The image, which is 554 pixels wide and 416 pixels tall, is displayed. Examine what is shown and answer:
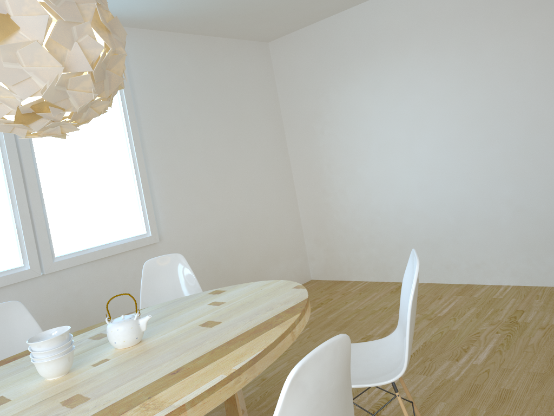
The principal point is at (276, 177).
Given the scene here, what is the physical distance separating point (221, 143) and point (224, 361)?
3188mm

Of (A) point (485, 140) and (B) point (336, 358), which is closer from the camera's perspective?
(B) point (336, 358)

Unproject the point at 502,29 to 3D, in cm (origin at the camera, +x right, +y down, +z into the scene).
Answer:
(178, -117, 377)

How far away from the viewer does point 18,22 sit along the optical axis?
142 centimetres

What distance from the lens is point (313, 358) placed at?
1.11 meters

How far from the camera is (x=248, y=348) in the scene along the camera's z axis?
169cm

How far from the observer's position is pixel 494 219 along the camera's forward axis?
4022 mm

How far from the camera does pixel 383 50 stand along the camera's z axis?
446cm

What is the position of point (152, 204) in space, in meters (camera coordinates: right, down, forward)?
(-1.03, 0.22, 3.99)

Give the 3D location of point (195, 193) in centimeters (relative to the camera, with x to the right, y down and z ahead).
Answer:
(-74, 14, 433)

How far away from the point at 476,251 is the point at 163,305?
2848 mm

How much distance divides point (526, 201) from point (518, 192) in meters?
0.10

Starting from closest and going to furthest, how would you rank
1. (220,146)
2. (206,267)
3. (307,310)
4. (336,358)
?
(336,358)
(307,310)
(206,267)
(220,146)

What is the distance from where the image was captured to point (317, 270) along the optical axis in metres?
5.34

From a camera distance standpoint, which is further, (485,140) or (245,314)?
(485,140)

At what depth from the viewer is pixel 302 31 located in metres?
5.02

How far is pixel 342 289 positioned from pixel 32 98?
3833 millimetres

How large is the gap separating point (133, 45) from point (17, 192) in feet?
5.14

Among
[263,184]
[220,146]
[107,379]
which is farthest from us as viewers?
[263,184]

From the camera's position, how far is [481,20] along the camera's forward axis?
3.87 metres

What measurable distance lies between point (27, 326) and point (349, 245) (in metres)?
3.24

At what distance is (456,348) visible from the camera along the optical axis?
303 centimetres

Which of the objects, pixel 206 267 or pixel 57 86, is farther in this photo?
pixel 206 267
